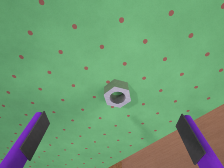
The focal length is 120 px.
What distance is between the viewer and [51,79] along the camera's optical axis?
0.192 metres

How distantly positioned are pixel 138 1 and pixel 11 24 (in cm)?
15.2

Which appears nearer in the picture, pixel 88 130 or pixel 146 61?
pixel 146 61

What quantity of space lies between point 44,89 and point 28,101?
0.047m

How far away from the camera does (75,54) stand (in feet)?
0.550

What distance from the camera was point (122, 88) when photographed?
177 mm

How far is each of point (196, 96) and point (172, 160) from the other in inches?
89.68

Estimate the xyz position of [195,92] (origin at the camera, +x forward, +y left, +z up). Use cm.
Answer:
(20.7, -14.2, -1.4)

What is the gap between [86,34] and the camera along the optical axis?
0.501ft

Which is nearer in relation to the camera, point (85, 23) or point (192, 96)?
point (85, 23)

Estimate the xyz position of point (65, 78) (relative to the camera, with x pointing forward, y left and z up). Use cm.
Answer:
(19.1, 7.2, 0.8)

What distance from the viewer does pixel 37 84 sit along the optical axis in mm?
198

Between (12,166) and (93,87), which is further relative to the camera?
(93,87)

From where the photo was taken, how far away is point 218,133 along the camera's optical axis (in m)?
1.536

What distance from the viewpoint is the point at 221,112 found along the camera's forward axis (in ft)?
4.300

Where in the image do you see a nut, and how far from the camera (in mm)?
(118, 98), 203 mm

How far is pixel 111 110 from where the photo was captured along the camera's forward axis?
0.233 m

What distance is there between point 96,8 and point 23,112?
230mm
